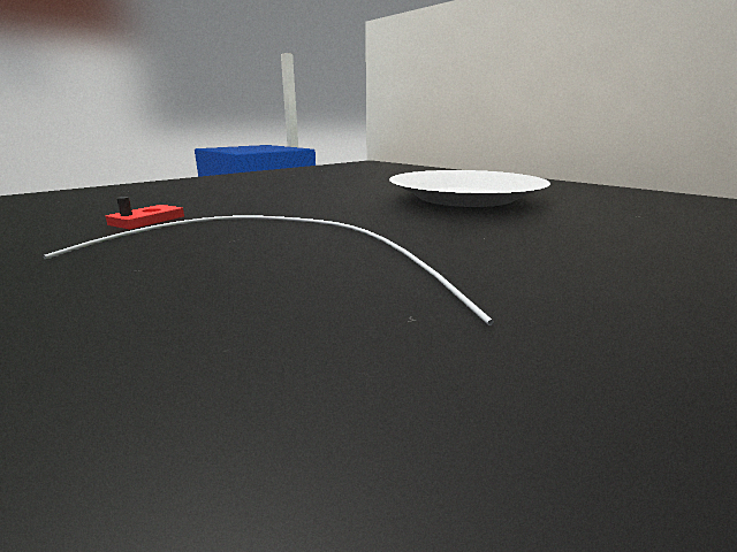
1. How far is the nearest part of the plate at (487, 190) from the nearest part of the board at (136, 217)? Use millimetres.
About 245mm.
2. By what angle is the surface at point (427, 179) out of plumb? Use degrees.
About 63 deg.
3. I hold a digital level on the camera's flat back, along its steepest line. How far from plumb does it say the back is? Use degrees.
About 21 deg.
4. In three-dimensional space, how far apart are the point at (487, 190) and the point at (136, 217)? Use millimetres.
About 433mm.
